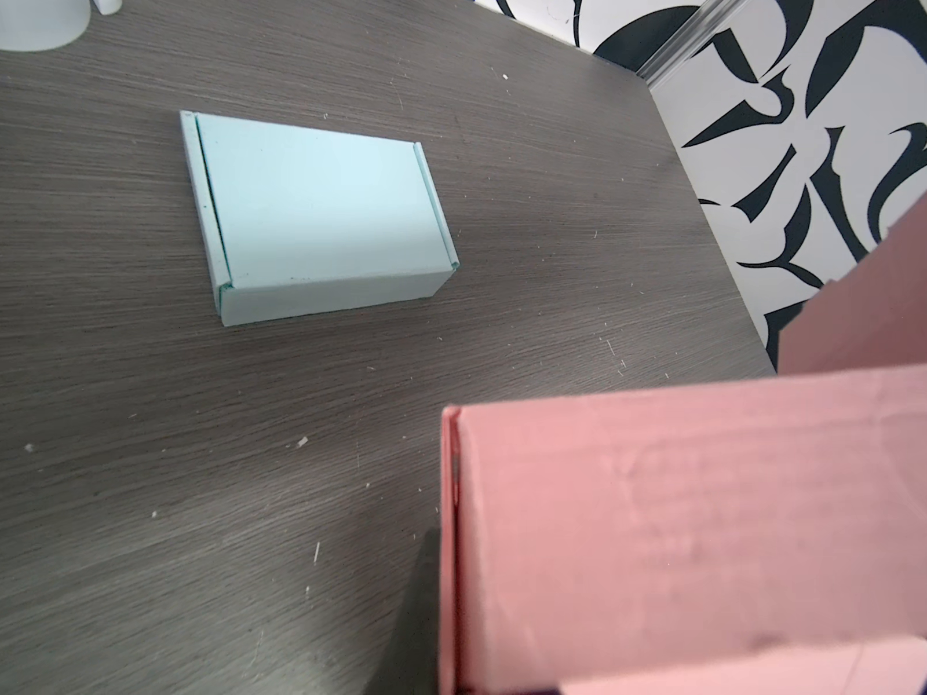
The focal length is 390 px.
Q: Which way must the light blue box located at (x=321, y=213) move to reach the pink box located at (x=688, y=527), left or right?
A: right
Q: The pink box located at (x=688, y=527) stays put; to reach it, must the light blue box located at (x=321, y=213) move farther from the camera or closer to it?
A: closer
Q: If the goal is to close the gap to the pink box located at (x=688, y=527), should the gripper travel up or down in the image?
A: up
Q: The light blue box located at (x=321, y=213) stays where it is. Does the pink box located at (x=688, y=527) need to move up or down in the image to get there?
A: up
